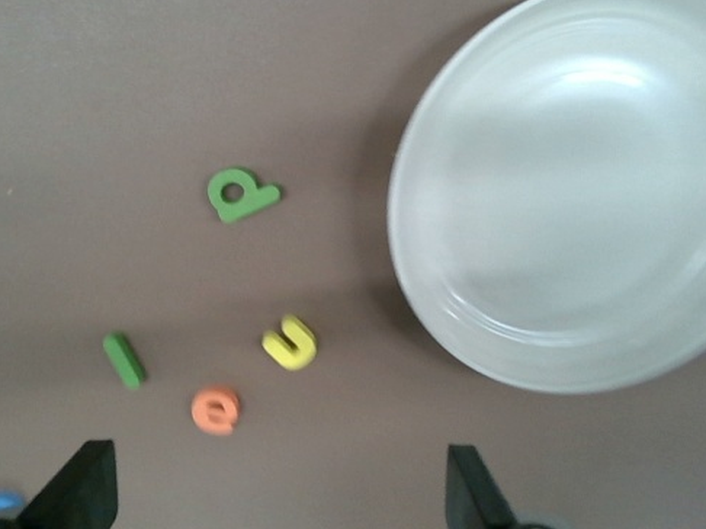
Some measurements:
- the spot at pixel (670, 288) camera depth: 30.3 cm
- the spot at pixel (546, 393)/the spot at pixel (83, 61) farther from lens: the spot at pixel (546, 393)
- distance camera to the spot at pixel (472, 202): 28.3 cm
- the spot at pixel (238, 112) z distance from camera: 26.5 cm
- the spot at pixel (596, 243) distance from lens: 29.6 cm
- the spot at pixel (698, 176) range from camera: 28.7 cm
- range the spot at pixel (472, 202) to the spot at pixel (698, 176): 11.3 cm
